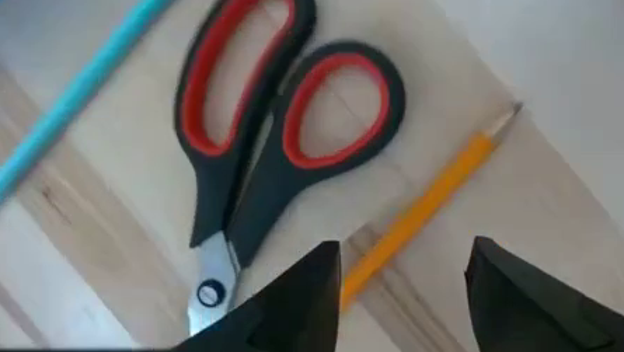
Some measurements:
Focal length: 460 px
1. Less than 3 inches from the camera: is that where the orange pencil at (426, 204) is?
no
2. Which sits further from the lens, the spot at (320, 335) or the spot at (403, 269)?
the spot at (403, 269)
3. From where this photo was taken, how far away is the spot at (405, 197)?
6.0 inches
